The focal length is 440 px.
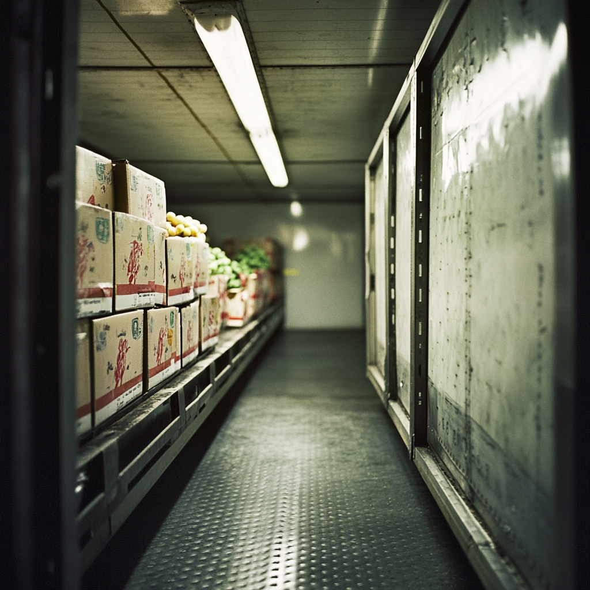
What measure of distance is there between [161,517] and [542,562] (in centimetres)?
173

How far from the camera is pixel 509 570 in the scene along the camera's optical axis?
4.41 ft

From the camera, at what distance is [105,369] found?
1634 mm

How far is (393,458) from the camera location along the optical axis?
2938 millimetres

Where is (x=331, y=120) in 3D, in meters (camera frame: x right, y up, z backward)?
(0.40, 1.91, -4.77)

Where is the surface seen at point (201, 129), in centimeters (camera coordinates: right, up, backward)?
(-111, 196, -518)

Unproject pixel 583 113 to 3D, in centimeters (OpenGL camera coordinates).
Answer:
(74, 47, -112)

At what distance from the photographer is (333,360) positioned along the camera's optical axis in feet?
21.1

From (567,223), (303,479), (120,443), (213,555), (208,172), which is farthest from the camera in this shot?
(208,172)

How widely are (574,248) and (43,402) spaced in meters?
1.35

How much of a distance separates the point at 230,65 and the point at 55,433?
2814 mm

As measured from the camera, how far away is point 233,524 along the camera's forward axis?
6.99ft

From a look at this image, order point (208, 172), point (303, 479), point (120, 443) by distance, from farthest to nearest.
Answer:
point (208, 172) → point (303, 479) → point (120, 443)

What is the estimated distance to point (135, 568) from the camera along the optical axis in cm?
179

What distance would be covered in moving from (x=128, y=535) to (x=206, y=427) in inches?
60.3

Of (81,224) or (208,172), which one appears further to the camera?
(208,172)

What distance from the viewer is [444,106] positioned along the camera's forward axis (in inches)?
82.1

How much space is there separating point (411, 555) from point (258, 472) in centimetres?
111

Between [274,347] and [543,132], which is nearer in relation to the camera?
[543,132]

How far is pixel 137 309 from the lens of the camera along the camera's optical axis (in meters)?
2.05

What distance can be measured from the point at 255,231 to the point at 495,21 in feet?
28.9

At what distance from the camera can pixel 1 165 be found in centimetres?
107

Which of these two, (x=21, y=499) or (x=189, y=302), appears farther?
(x=189, y=302)
